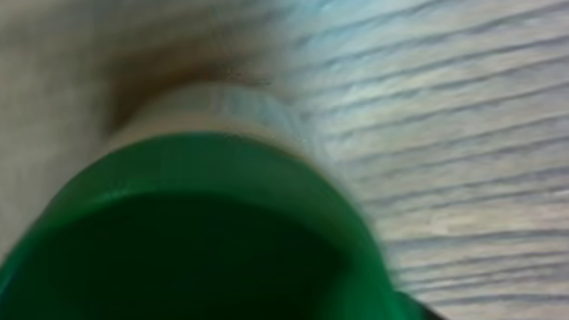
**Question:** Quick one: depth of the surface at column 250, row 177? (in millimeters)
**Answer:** 69 mm

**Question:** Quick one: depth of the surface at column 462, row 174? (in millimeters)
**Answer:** 158 mm

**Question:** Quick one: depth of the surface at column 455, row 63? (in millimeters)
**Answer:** 148 mm

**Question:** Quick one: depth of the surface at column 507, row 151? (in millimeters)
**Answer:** 157 mm

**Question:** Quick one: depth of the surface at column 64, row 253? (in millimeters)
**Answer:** 62 mm

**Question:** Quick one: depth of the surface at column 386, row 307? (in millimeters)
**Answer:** 71 mm

